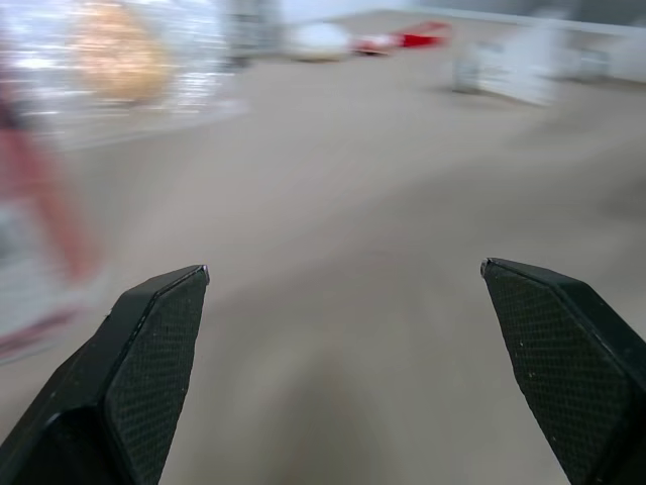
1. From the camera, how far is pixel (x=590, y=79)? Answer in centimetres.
36.7
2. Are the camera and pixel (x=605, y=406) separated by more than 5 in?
No
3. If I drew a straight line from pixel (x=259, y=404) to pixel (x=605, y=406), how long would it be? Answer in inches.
3.7
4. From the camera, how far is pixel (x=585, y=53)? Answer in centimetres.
36.5
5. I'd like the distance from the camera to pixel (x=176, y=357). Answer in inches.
3.2
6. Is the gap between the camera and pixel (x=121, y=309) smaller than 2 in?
No
